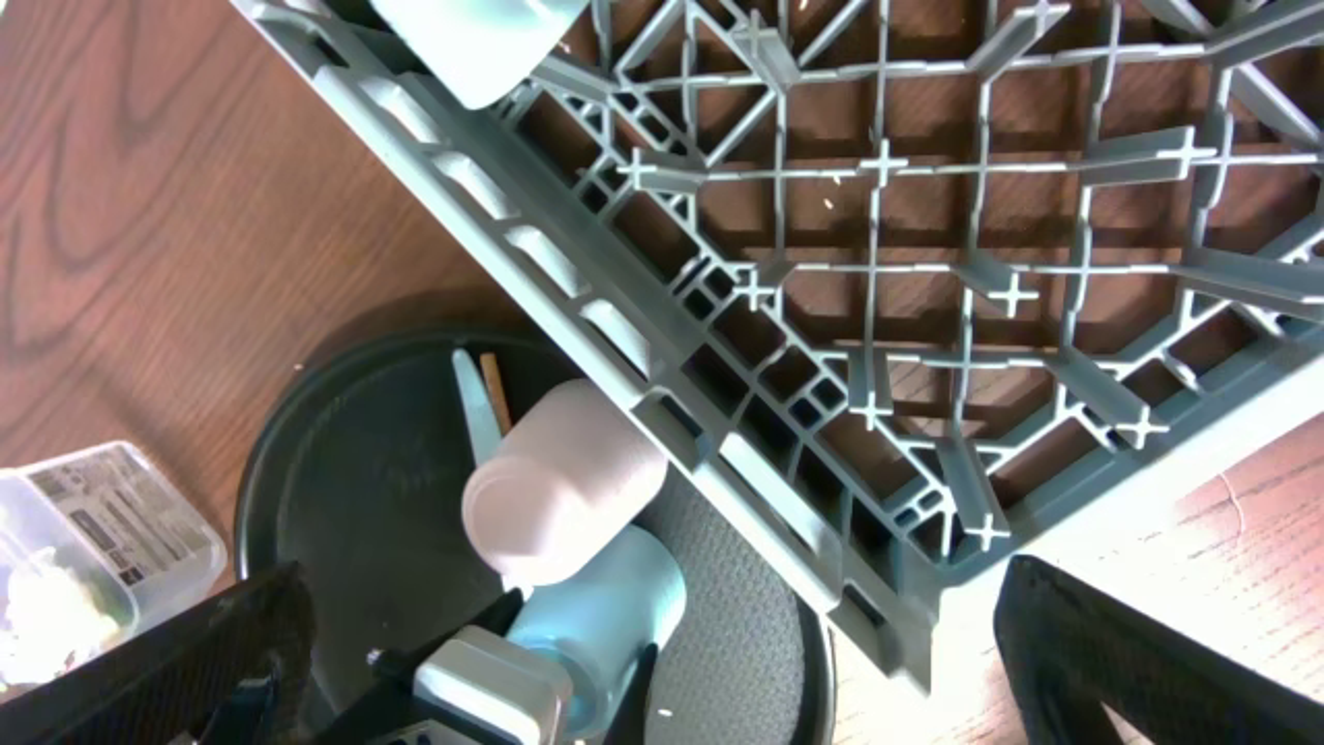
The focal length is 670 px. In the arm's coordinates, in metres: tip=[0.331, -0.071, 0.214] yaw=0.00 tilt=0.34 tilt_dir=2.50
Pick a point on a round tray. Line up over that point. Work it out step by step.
Round tray: at (360, 462)
Where the gripper would land: (791, 346)
Error right in the image ≈ -0.243 m
Error up in the image ≈ -0.087 m
Image right, in the arm's axes = (cos(yaw), sin(yaw)) = (cos(0.00), sin(0.00)) = (1.000, 0.000)
Image up, in the arm's axes = (-sin(yaw), cos(yaw)) = (0.000, 1.000)
Move = error right × image right + error up × image up = -0.243 × (1.000, 0.000) + (-0.087) × (0.000, 1.000) = (-0.243, -0.087) m
Goal = tip + move = (0.331, -0.071) + (-0.243, -0.087) = (0.088, -0.158) m
Length of the move = √((-0.243)² + (-0.087)²) = 0.258 m
Lined up already (within 0.02 m)? 0.258 ≥ 0.02, so no
